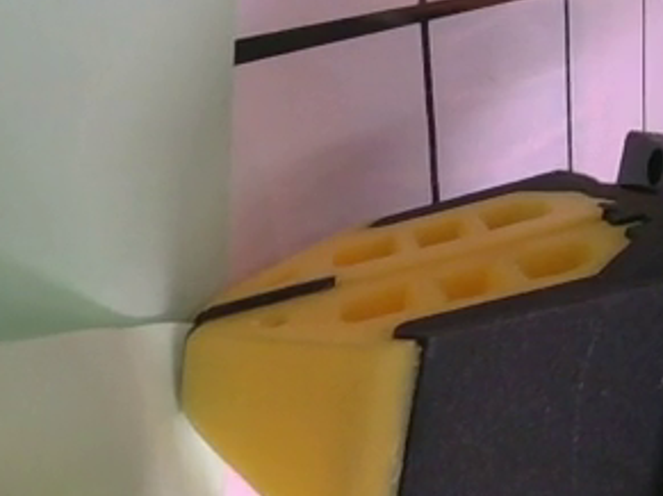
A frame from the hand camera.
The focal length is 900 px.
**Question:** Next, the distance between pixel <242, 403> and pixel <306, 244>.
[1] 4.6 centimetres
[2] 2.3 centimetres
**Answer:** 1

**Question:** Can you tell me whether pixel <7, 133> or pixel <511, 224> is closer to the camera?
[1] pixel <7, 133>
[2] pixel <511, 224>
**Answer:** 1

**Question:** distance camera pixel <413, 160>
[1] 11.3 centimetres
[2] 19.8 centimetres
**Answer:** 2

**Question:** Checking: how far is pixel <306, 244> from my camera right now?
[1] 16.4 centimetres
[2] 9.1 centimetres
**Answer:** 1

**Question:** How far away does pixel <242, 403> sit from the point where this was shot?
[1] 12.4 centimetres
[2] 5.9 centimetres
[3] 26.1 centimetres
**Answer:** 1

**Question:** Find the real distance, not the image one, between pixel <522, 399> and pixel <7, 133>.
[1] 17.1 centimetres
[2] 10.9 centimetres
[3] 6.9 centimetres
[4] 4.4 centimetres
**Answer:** 3

